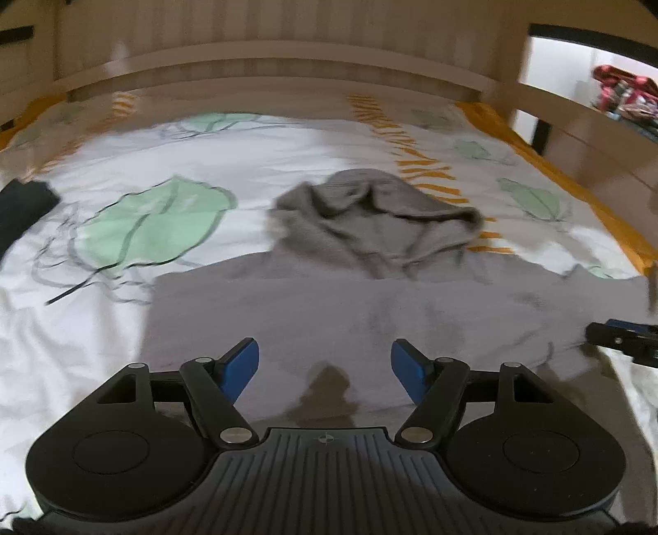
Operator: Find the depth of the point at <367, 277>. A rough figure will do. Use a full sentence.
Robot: The range from the camera to the point at <367, 277> is 27 cm.
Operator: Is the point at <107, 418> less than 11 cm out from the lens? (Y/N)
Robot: Y.
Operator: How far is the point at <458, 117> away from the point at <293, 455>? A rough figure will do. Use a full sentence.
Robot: A string stretched from the point at <458, 117> to the point at <293, 455> would measure 109 cm.
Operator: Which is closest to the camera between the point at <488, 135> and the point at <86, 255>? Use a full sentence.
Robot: Between the point at <488, 135> and the point at <86, 255>, the one more in the foreground is the point at <86, 255>.
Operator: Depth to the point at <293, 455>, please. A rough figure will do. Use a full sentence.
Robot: The distance from the camera to the point at <293, 455> is 5 cm.
